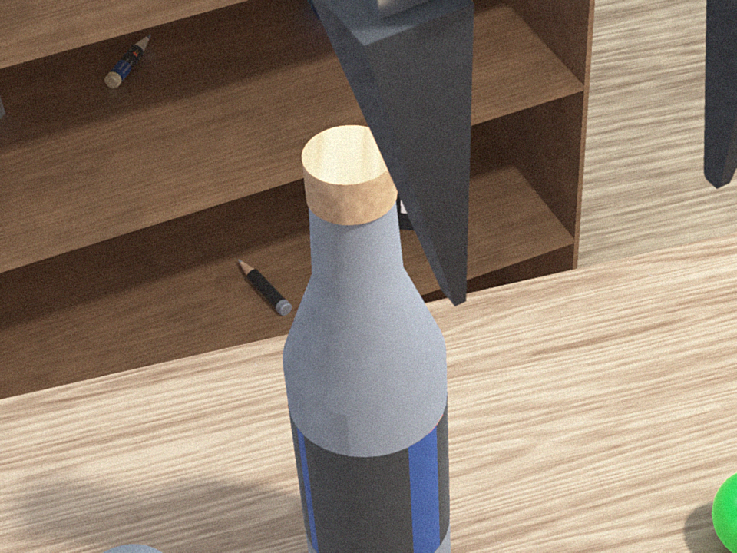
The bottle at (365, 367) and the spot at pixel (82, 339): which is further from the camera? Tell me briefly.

Looks like the spot at pixel (82, 339).

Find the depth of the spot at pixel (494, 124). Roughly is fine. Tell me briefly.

Approximately 166 cm.

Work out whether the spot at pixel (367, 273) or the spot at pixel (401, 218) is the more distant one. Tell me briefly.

The spot at pixel (401, 218) is further.

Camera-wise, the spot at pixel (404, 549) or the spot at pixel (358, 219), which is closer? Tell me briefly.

The closer one is the spot at pixel (358, 219).

